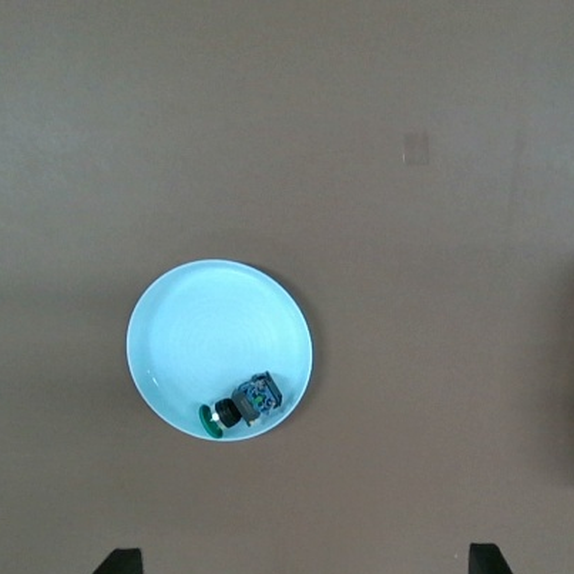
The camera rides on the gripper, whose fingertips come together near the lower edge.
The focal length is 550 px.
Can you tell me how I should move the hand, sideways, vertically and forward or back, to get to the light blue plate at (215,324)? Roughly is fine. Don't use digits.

one hundred twenty millimetres left, fifty-two millimetres up, three hundred ninety-four millimetres forward

